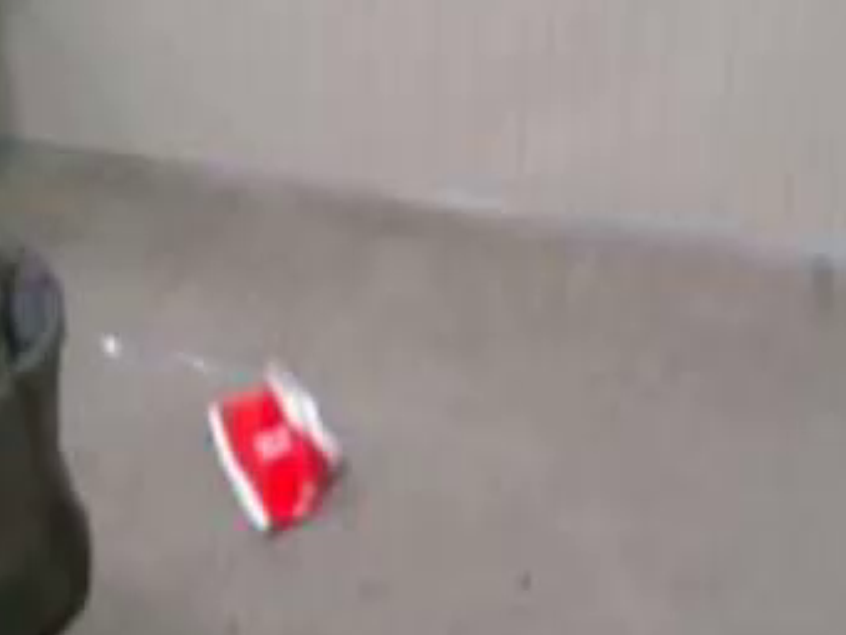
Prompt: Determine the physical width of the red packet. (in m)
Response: 0.093 m

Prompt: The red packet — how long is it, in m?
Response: 0.139 m

